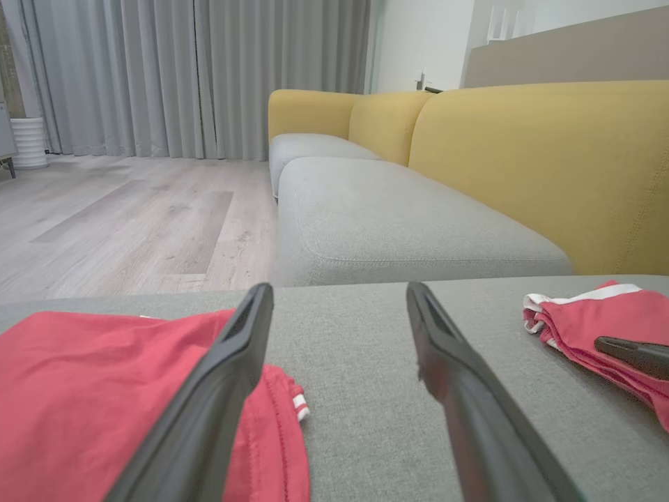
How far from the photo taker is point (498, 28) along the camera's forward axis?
159.7 cm

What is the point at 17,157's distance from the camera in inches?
93.33

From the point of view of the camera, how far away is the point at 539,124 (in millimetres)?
847

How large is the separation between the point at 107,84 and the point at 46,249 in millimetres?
2417

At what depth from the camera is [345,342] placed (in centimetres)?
28.3

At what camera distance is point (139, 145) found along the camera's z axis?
3.20 m

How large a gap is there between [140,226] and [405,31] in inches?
84.53

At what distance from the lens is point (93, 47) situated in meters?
2.86

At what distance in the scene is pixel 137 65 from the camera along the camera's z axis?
9.764 ft

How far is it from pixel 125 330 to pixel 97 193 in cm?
220.3

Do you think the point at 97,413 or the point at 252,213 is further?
the point at 252,213

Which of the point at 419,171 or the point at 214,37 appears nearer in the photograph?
the point at 419,171

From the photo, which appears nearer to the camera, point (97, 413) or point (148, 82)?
point (97, 413)

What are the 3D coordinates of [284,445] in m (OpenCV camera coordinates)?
(-0.027, 0.107, 0.182)

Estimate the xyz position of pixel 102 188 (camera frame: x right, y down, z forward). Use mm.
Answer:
(-1429, -384, 2096)

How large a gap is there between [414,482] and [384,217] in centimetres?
55.3

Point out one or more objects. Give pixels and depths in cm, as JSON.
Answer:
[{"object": "wooden floor", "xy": [65, 223], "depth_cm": 152.3}, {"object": "yellow sofa", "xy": [589, 174], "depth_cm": 70.1}]

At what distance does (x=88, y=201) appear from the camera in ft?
6.03
